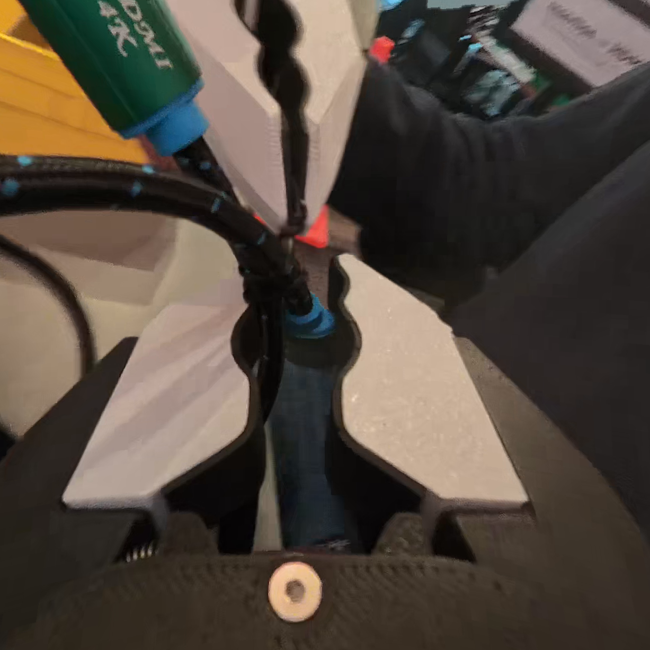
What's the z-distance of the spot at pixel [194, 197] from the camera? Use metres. 0.070 m
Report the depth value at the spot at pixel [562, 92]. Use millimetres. 549 mm
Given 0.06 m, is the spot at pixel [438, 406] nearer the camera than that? no
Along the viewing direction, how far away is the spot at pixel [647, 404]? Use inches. 9.4 in
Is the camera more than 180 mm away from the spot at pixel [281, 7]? no
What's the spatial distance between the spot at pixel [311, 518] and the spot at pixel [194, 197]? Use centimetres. 28.5 cm
